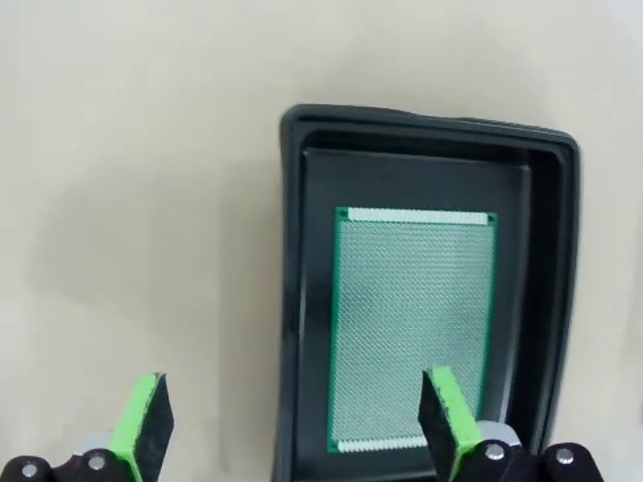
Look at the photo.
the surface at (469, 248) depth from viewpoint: 223 millimetres
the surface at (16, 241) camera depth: 192 millimetres
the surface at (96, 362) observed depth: 203 millimetres
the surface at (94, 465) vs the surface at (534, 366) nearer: The surface at (94, 465)
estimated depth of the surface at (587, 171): 232 millimetres
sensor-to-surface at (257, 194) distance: 207 millimetres
